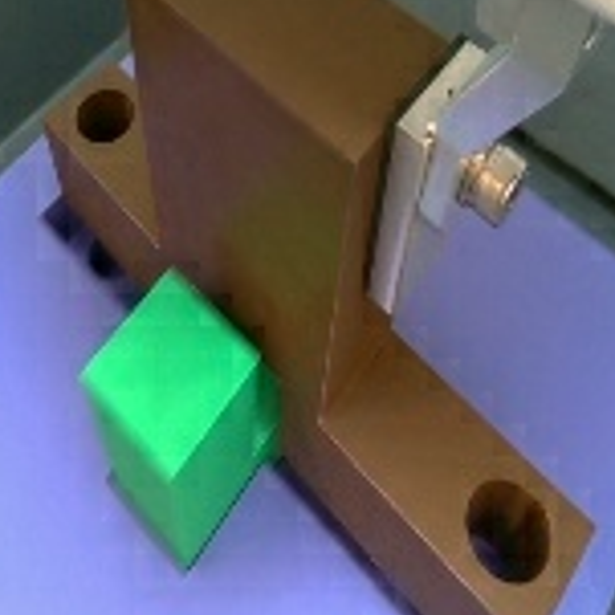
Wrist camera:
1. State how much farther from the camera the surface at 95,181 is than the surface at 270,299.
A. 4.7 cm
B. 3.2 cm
A. 4.7 cm
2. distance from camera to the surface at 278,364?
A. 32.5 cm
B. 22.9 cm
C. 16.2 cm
C. 16.2 cm
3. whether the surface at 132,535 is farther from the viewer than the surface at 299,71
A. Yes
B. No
A. Yes
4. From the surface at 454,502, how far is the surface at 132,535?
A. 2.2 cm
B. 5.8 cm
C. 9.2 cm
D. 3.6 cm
C. 9.2 cm
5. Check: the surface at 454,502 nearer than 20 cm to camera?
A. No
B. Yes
B. Yes
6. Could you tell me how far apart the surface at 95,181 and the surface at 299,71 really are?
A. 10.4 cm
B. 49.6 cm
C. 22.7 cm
A. 10.4 cm
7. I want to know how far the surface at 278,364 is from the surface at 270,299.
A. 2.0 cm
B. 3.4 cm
A. 2.0 cm
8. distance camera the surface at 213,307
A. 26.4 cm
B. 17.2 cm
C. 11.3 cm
B. 17.2 cm
